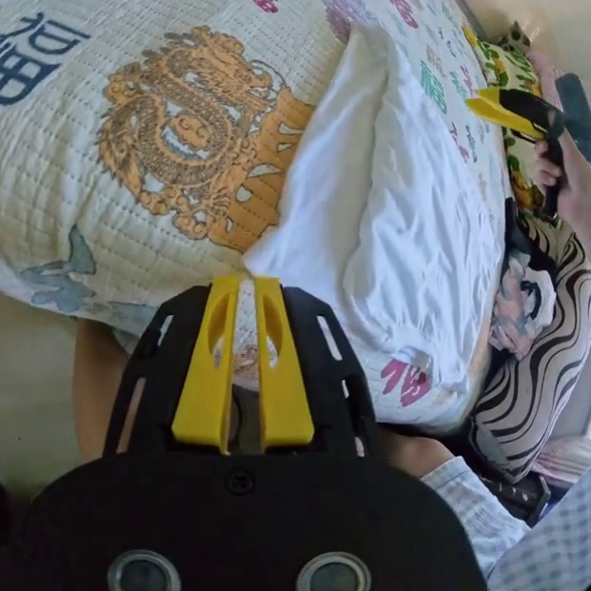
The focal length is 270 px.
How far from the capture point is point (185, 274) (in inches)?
7.58

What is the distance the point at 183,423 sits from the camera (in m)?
0.06

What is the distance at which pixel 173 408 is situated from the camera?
0.210 ft

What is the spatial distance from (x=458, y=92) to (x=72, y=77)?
2.717 ft

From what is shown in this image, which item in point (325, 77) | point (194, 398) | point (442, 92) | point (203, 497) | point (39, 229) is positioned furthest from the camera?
point (442, 92)

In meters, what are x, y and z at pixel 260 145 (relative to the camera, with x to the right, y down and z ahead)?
(-0.028, -0.134, 0.214)

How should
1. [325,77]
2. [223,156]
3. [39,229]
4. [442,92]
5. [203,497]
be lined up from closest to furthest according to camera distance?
1. [203,497]
2. [39,229]
3. [223,156]
4. [325,77]
5. [442,92]

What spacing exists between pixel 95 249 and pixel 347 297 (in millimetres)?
247

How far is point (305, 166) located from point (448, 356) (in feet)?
1.46

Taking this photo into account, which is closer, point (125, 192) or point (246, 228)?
point (125, 192)

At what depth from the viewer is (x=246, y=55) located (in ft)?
0.63

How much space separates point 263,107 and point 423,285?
32.4cm

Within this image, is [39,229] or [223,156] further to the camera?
[223,156]

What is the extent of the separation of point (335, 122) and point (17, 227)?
319 mm

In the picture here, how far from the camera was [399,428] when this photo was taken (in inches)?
25.53

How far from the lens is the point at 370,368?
0.36 m

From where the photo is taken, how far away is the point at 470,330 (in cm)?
53.9

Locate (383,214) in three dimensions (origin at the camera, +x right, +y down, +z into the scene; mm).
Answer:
(114, -99, 325)

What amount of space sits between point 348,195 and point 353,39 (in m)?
0.26

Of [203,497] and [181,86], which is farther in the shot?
[181,86]

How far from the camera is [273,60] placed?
212 millimetres

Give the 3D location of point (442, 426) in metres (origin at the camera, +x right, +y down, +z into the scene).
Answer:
(0.458, 0.400, 0.717)

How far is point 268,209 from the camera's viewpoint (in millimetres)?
226
